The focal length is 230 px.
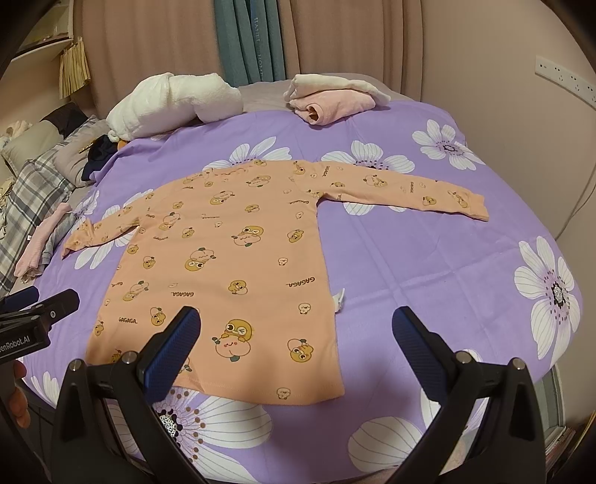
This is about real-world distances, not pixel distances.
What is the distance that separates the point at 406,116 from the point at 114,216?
871 mm

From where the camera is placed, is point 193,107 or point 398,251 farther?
point 193,107

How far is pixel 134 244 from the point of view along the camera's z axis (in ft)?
1.128

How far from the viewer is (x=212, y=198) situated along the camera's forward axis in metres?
0.419

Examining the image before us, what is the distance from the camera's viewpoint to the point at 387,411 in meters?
0.162

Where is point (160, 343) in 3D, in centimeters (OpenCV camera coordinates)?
(-5.5, 4.0, 7.3)

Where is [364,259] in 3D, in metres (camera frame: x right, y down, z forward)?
(0.087, 0.021, 0.293)

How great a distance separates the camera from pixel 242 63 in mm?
1002

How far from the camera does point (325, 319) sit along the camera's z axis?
232mm

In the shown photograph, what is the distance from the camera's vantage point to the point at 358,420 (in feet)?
0.528

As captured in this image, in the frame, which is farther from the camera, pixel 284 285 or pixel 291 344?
pixel 284 285

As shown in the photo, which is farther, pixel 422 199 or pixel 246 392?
pixel 422 199

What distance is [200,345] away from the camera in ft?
0.725

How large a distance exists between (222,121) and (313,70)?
87.2 centimetres

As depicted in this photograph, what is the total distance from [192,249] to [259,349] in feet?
0.640

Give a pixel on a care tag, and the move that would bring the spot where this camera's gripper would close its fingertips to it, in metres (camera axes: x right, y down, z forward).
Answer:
[339,298], offset (0.044, 0.024, 0.118)

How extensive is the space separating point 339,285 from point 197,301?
6.83 inches

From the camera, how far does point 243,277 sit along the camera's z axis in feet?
0.939
